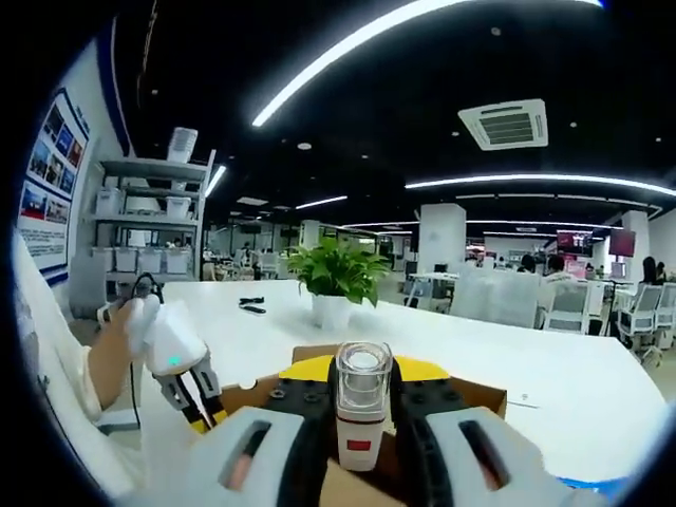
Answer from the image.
Question: I want to know how far the spot located at (362, 423) is from the camera.
Answer: 0.09m

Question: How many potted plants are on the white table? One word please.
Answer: One

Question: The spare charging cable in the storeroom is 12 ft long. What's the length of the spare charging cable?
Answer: The spare charging cable is 12 ft long.

Question: In this picture, how far from the camera is the spot at (491, 209)?
Answer: 4.56m

Question: Compute the norm of the vector from the spot at (331, 191) to the spot located at (362, 423).
Answer: 5.10m

Question: Need depth of the potted plant located at (336, 277) from the camera.
Answer: 0.74m

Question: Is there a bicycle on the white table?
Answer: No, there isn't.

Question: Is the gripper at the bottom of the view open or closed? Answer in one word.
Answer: Closed

